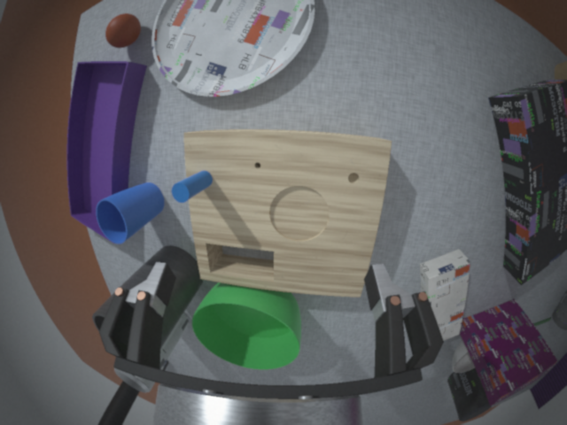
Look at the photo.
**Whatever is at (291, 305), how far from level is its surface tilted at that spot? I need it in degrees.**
roughly 83 degrees

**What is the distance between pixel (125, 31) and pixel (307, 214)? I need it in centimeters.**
roughly 25 cm

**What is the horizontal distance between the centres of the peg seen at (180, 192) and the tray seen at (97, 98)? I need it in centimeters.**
roughly 17 cm

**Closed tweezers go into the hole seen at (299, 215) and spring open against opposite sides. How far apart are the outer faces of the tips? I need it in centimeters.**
roughly 5 cm

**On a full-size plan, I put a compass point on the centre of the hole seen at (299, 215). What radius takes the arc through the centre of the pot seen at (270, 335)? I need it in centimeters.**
roughly 15 cm

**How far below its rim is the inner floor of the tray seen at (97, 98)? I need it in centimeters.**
roughly 3 cm

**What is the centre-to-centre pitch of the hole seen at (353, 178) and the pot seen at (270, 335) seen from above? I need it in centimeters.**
roughly 20 cm

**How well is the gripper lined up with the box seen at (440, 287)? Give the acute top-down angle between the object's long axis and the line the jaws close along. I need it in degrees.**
roughly 69 degrees

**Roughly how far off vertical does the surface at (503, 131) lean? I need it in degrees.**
roughly 0 degrees

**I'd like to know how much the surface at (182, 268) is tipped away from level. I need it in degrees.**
roughly 90 degrees

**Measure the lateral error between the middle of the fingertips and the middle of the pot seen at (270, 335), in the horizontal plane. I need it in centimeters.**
roughly 15 cm

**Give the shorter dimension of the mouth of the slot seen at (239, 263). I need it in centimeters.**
roughly 3 cm

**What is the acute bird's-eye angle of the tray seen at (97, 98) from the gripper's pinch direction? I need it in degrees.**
roughly 71 degrees

